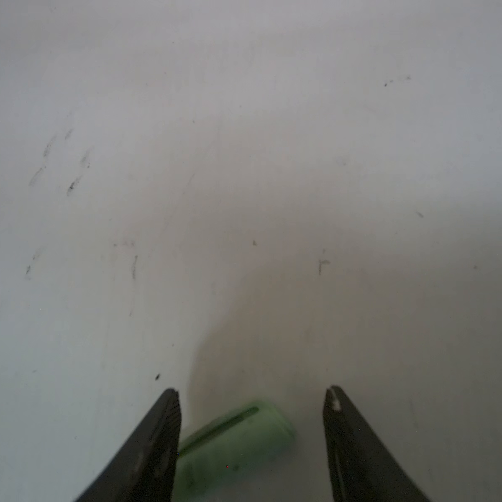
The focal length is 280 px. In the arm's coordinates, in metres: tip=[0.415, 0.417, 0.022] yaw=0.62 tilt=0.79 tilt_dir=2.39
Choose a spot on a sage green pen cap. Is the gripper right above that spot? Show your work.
Sage green pen cap: pixel (231, 447)
Going straight down, the gripper lands at: (253, 402)
Gap right in the picture ≈ -0.007 m
Gap up in the picture ≈ -0.013 m
Picture right, in the arm's axes = (cos(yaw), sin(yaw)) = (cos(0.62), sin(0.62)) = (0.814, 0.581)
Picture up, in the arm's axes = (-sin(yaw), cos(yaw)) = (-0.581, 0.814)
Move = gap right × picture right + gap up × picture up = -0.007 × (0.814, 0.581) + (-0.013) × (-0.581, 0.814) = (0.002, -0.015) m
New position = tip + move = (0.415, 0.417) + (0.002, -0.015) = (0.417, 0.402) m
Distance to move = √(0.002² + (-0.015)²) = 0.015 m
Lined up (within 0.02 m)? 0.015 < 0.02, so yes
